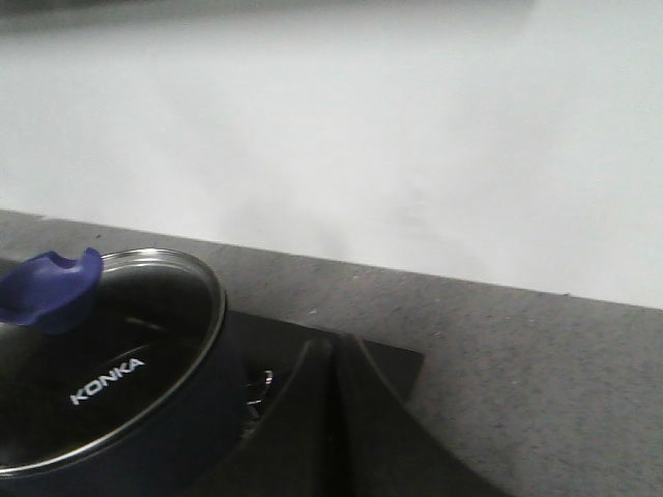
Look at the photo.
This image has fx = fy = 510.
depth of the point at (183, 224) - 635 millimetres
closer to camera (the point at (452, 112) vs the point at (135, 238)) - the point at (452, 112)
the point at (376, 241) depth - 535 millimetres
